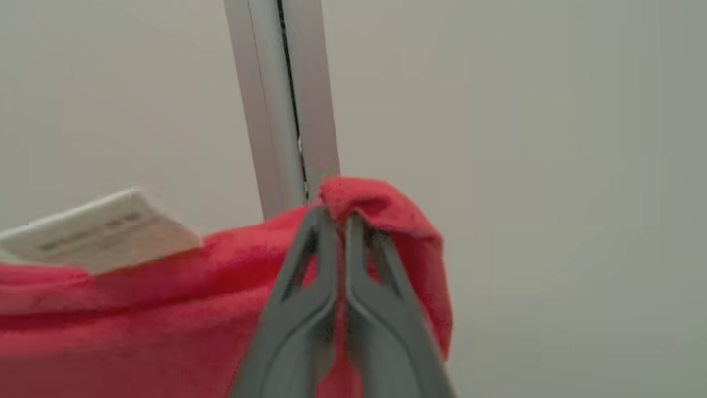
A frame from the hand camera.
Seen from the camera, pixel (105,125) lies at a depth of 42.1cm.
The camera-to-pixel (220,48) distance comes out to 38.8cm.
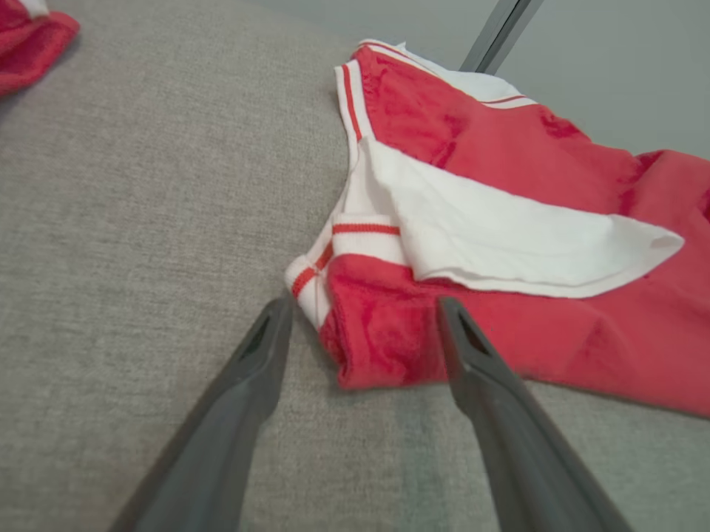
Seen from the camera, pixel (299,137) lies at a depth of 16.8cm.
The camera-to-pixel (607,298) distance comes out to 16.0cm.
